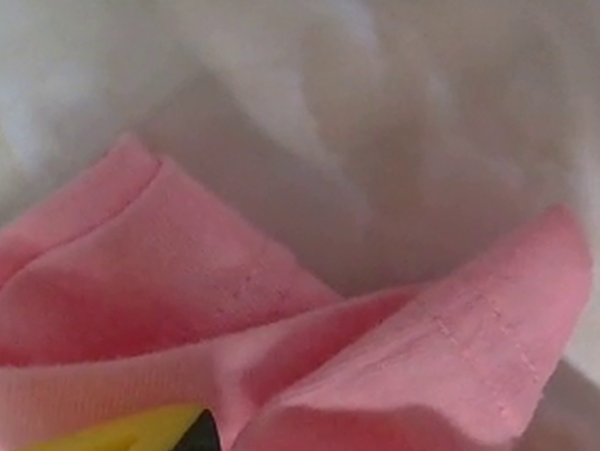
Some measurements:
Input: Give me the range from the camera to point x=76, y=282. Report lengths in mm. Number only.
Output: 103
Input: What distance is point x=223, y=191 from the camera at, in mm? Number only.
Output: 117
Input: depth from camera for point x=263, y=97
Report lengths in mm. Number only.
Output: 113
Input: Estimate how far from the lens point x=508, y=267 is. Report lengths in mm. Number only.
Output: 106
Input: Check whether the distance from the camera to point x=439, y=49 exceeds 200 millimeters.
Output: No.
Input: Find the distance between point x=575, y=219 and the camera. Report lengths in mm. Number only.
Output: 118
